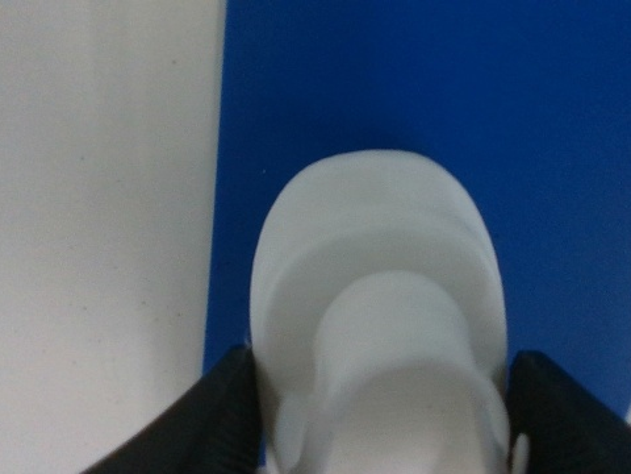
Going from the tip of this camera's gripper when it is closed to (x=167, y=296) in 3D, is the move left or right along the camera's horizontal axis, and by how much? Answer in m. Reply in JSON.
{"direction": "left", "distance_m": 0.047}

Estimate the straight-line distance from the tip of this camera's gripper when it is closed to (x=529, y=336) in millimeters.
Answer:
44

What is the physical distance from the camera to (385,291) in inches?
4.40

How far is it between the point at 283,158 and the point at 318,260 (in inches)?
1.02

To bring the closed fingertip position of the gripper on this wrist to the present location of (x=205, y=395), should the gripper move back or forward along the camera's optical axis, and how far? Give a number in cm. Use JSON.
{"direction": "back", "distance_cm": 2.2}

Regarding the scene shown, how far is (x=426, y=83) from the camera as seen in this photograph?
0.12 m

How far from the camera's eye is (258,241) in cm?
13.4

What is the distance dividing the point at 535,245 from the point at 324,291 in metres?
0.05

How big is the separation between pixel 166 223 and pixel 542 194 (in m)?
0.08

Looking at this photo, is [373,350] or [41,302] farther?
[41,302]

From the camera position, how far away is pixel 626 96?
0.12 metres

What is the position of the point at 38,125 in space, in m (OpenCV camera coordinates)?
(-0.059, -0.024, 0.130)

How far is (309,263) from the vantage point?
114 mm

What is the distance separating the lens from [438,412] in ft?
0.34

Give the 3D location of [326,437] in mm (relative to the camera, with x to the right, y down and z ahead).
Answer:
(2, 35, 103)

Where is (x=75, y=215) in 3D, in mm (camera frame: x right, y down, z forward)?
(-54, -5, 136)

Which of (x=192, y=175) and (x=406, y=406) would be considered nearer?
(x=406, y=406)

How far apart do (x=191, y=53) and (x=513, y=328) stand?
0.09 metres

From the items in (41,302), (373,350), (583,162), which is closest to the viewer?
(373,350)

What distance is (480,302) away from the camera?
120 millimetres

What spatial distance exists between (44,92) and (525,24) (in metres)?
0.10

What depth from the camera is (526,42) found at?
11.5 centimetres

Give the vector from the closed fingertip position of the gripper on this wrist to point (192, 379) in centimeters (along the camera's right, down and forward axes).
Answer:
(-4.3, 0.3, 3.1)

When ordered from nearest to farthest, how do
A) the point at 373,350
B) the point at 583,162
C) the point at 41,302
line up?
the point at 373,350 → the point at 583,162 → the point at 41,302

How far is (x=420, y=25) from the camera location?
11.5cm

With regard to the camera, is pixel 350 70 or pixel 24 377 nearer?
pixel 350 70
